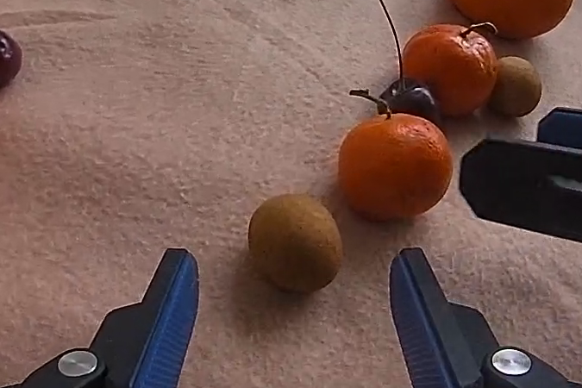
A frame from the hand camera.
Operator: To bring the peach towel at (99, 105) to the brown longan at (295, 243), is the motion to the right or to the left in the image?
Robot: right
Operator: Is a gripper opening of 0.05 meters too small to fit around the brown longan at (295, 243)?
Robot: no
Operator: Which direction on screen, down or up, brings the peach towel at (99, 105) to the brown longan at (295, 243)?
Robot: down
